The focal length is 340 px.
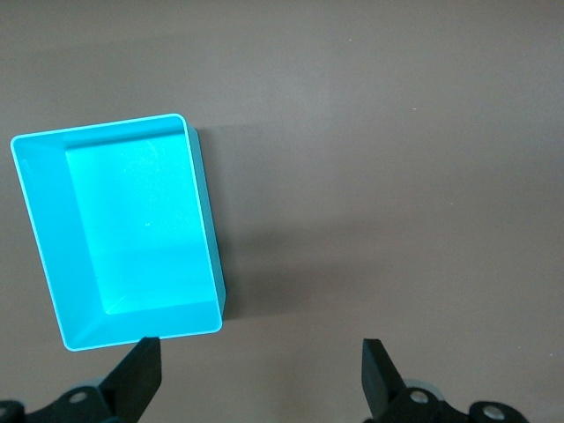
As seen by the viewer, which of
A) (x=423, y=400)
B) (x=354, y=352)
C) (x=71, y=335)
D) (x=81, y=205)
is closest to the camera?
(x=423, y=400)

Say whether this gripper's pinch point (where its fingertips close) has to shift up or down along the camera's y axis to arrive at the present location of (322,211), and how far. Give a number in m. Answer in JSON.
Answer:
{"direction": "up", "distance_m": 0.070}

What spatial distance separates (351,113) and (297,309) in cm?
35.1

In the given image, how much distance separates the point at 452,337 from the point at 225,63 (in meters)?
0.625

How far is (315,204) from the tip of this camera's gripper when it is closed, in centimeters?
42.7

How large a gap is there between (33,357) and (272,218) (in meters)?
0.511

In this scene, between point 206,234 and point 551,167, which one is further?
point 551,167

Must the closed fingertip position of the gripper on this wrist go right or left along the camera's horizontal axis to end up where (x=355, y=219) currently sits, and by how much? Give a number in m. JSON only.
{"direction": "right", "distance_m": 0.131}

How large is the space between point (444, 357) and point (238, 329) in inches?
15.32

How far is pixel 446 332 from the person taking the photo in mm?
627

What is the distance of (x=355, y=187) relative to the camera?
0.575 meters

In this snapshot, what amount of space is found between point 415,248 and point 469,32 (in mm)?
359

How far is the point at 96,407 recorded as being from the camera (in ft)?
0.323

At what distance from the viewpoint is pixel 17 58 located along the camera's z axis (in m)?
0.529

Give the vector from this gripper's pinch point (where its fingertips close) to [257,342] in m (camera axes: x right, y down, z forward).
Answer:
(-0.039, 0.170, 0.460)

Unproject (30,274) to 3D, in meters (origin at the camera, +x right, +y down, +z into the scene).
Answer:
(-0.445, 0.104, 0.592)

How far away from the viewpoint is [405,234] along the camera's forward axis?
1.941ft

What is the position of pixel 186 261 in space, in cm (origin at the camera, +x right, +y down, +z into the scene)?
(-17.1, 8.0, 59.3)

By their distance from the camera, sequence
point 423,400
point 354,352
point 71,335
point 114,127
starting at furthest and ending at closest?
point 354,352
point 71,335
point 114,127
point 423,400

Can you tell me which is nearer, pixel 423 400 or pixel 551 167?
pixel 423 400

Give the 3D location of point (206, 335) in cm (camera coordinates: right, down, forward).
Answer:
(-14.2, 21.8, 62.0)

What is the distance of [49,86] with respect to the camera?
53.8 cm

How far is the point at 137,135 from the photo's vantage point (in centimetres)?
54.0

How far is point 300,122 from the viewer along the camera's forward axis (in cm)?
55.4

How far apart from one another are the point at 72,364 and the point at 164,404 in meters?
0.184

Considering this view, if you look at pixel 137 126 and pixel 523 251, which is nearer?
pixel 137 126

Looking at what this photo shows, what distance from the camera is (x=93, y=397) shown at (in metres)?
0.103
